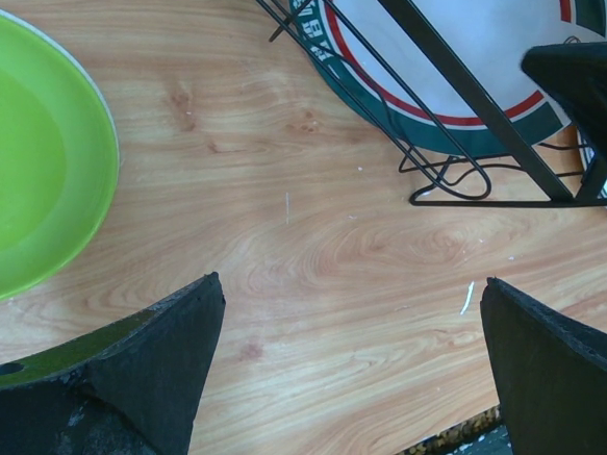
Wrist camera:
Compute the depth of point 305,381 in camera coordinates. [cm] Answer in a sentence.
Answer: Along the camera's viewing axis, point 305,381 is 33.2 centimetres out.
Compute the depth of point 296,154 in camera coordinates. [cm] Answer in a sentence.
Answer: Along the camera's viewing axis, point 296,154 is 33.7 centimetres out.
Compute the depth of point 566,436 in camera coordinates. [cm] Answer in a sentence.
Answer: Along the camera's viewing axis, point 566,436 is 8.4 centimetres out.
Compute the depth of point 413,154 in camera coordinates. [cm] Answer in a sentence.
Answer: Along the camera's viewing axis, point 413,154 is 38.1 centimetres out.
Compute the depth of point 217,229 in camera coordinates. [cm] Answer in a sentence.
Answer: Along the camera's viewing axis, point 217,229 is 31.0 centimetres out.
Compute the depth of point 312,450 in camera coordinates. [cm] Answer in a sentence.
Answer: Along the camera's viewing axis, point 312,450 is 33.2 centimetres out.
